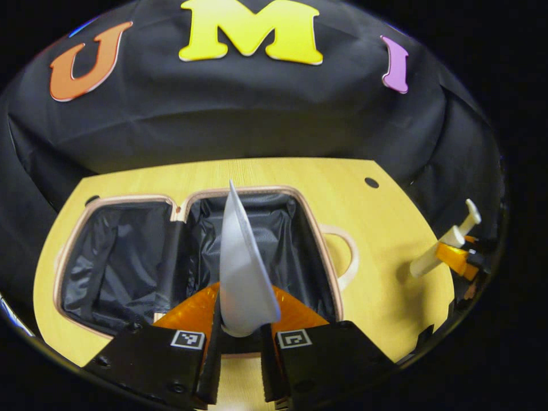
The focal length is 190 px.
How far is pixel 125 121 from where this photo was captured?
28.8 centimetres

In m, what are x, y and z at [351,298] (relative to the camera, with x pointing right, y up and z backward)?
(0.147, -0.185, -0.264)

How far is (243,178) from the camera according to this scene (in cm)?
44.8

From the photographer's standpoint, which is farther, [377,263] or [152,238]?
[377,263]

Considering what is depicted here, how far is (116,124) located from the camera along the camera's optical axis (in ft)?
0.921

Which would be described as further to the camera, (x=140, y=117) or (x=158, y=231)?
(x=140, y=117)

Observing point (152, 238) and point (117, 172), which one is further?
point (117, 172)

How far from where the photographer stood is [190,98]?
31.1 centimetres

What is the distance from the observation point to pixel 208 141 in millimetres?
416

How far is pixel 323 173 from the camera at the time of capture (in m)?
0.509

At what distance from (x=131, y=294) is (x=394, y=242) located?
53.2 cm

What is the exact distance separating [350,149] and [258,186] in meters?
0.407

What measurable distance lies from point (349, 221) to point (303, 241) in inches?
6.53

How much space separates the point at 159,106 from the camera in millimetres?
299

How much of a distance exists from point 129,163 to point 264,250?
1.500 ft

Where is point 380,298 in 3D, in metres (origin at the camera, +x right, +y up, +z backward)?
(0.220, -0.201, -0.265)

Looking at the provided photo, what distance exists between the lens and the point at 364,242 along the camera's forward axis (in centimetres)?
35.9

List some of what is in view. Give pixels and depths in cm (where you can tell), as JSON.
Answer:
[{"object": "light wooden table", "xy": [393, 228], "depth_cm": 40.0}, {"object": "pale squeeze tube", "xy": [241, 268]}, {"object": "white pump bottle", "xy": [431, 259]}, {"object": "suitcase handle", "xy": [347, 257], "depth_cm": 32.7}]
